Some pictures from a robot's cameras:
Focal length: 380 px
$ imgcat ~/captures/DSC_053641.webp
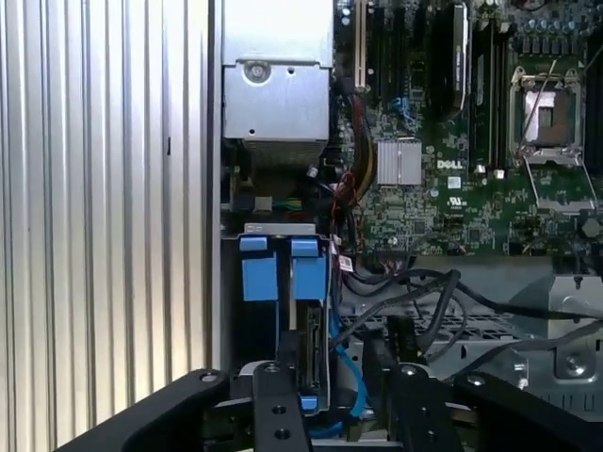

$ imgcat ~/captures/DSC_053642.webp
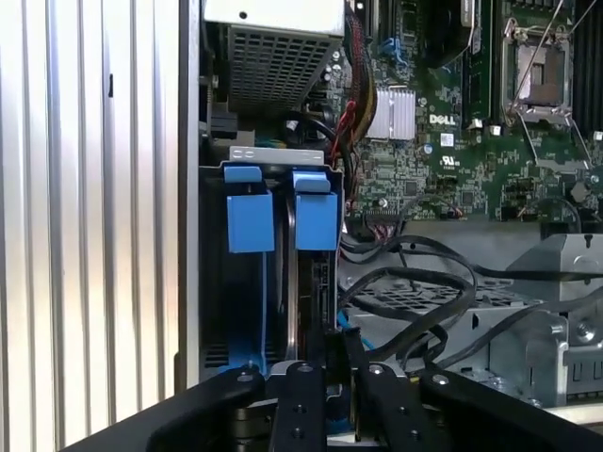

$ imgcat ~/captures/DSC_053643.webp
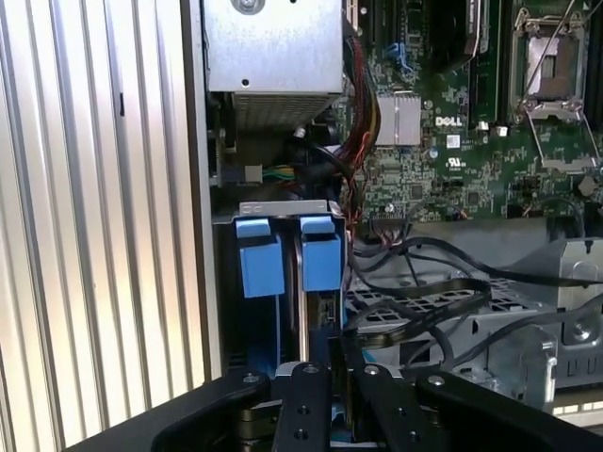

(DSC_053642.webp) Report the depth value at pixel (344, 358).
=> About 13.1 centimetres.
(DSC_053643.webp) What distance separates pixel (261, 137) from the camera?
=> About 30.9 centimetres.
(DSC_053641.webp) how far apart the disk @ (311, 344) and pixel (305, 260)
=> About 5.5 centimetres.
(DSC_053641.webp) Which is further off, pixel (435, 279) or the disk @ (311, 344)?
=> Pixel (435, 279).
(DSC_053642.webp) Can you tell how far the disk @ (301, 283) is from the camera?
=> About 18.1 centimetres.
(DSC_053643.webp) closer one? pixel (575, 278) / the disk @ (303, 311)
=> The disk @ (303, 311).
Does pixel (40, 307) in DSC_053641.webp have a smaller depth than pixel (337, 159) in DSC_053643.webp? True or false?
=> False.
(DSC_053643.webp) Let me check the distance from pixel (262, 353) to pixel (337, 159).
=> About 14.3 centimetres.
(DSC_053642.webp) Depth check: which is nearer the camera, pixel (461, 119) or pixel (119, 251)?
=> Pixel (119, 251).
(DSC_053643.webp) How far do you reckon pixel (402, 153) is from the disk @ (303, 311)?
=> About 19.7 centimetres.
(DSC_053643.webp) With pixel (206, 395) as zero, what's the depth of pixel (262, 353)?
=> About 16.8 centimetres.
